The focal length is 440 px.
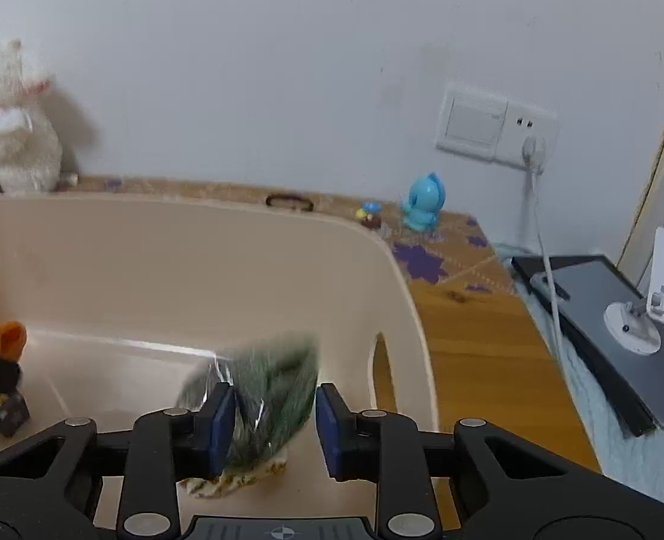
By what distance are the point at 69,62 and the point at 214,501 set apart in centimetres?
55.9

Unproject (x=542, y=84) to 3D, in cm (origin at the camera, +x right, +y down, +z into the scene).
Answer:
(28.9, -25.0, 52.2)

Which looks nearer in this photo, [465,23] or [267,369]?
[267,369]

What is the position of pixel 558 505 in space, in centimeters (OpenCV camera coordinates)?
(3.7, 3.6, 5.8)

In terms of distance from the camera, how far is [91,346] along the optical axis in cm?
29.2

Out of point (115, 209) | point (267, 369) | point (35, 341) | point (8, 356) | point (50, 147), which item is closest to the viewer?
point (267, 369)

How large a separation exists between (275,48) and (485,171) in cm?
32.1

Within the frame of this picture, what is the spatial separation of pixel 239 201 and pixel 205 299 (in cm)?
27.3

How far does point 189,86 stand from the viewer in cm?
51.3

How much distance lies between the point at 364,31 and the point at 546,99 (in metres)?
0.263

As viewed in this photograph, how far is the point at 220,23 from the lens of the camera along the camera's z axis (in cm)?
47.2

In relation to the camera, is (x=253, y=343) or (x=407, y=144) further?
(x=407, y=144)

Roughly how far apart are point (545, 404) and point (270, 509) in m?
0.232

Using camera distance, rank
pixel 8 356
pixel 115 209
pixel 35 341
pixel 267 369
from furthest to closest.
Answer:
pixel 35 341 → pixel 115 209 → pixel 8 356 → pixel 267 369

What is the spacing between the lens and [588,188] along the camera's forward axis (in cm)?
60.5

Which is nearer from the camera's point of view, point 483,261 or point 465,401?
point 465,401

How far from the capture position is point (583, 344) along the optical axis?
477 mm

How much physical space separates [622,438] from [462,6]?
1.774 ft

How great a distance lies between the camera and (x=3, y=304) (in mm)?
272

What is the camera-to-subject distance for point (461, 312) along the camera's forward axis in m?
0.414

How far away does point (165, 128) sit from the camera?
0.540m

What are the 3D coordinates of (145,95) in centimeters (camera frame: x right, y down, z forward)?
(-23.5, -22.9, 51.4)

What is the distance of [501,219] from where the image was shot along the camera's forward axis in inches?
24.85
